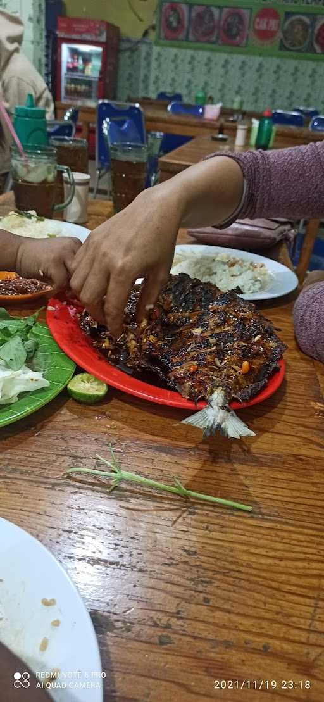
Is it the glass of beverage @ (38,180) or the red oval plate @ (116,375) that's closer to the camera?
Of the glass of beverage @ (38,180) and the red oval plate @ (116,375), the lower depth value goes to the red oval plate.
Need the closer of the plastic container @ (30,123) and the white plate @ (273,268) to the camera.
The plastic container @ (30,123) and the white plate @ (273,268) differ in depth, and the closer of them is the white plate.
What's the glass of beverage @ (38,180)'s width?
The width of the glass of beverage @ (38,180) is 10.8 cm.
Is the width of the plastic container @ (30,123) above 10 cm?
No
